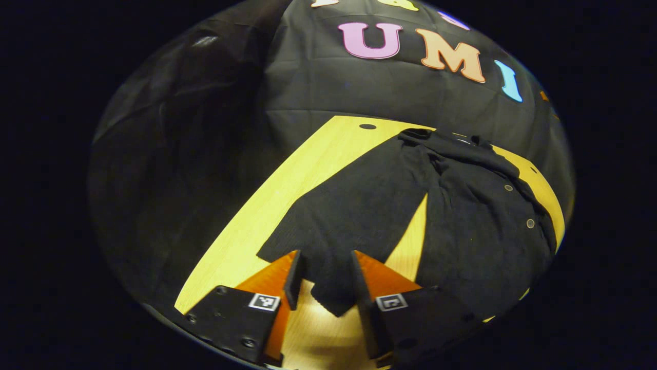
From where the picture was taken, the spot at (404, 272) is about 12 cm away.
The z-distance from the camera to the spot at (308, 271) is 12 cm.
Straight-line distance, the spot at (404, 272) to the spot at (366, 140): 31 cm.
The scene depth at the spot at (262, 254) is 13 cm.
